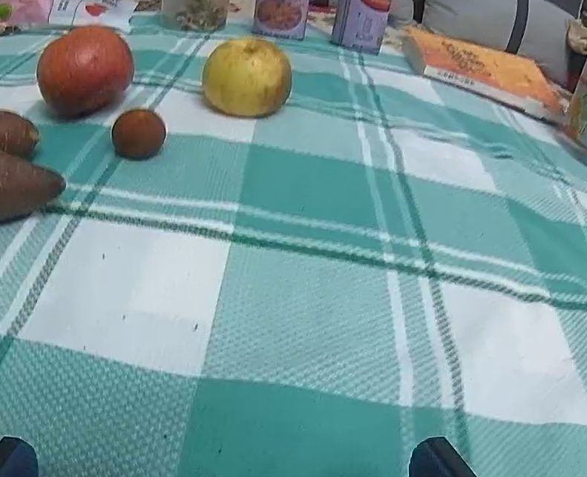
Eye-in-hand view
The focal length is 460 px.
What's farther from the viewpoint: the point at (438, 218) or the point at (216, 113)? point at (216, 113)
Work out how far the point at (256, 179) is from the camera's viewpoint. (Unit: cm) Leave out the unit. 25.6
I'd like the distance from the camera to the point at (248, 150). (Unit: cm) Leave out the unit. 28.2
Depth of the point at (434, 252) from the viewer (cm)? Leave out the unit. 23.6
